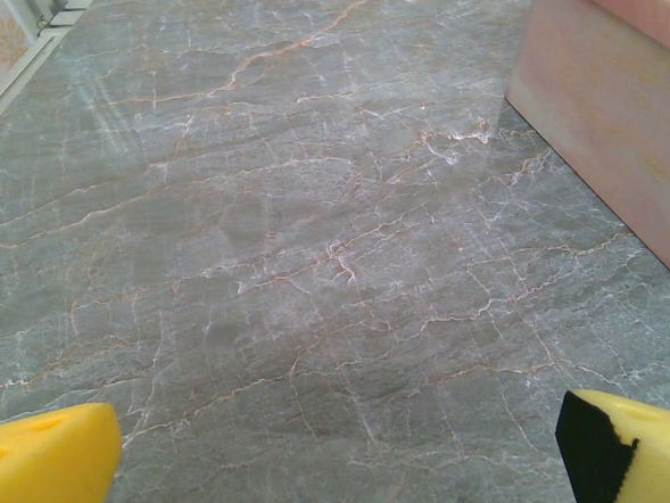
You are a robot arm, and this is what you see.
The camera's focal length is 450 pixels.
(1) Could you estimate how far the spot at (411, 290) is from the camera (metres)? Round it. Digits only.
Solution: 0.19
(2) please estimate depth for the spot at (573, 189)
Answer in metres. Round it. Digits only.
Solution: 0.22
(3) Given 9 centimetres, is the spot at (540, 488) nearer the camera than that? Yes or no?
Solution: No.
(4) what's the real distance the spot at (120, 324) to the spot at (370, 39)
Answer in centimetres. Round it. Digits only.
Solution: 24
